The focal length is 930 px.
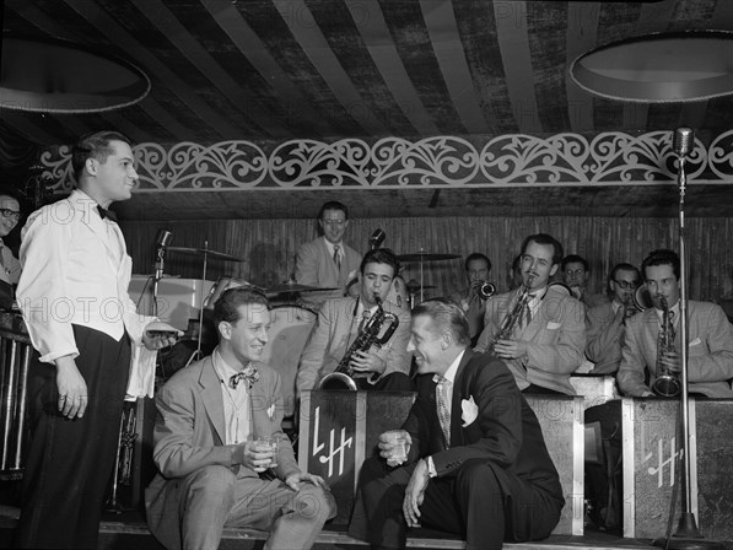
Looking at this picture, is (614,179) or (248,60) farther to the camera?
(614,179)

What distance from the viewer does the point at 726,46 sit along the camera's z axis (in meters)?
6.02

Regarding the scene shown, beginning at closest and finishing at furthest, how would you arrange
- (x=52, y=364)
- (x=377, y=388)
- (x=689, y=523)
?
(x=52, y=364)
(x=689, y=523)
(x=377, y=388)

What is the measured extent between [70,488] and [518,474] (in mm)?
1708

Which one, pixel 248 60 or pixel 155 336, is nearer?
pixel 155 336

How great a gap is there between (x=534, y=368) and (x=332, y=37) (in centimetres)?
237

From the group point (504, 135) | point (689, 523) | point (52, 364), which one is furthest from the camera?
point (504, 135)

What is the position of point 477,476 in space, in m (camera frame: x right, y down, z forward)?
(0.41, 0.74, 3.41)

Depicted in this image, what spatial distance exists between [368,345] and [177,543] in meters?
1.96

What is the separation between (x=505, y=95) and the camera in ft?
21.9

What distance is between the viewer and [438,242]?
944 centimetres

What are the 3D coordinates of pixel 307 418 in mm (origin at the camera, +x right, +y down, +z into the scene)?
(-280, 680, 4399)

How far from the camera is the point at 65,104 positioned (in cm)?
715

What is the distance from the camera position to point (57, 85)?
22.9 ft

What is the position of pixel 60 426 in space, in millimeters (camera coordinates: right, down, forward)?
(-1058, 525, 3202)

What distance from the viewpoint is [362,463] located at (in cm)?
429

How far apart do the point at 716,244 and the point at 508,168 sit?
9.22ft

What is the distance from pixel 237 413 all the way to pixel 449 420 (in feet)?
2.89

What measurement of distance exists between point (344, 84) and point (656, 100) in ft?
7.26

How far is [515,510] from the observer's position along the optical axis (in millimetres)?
3568

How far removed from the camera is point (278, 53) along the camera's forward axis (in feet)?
19.6

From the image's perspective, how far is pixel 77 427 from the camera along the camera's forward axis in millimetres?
3231

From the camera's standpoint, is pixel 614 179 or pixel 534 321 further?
pixel 614 179
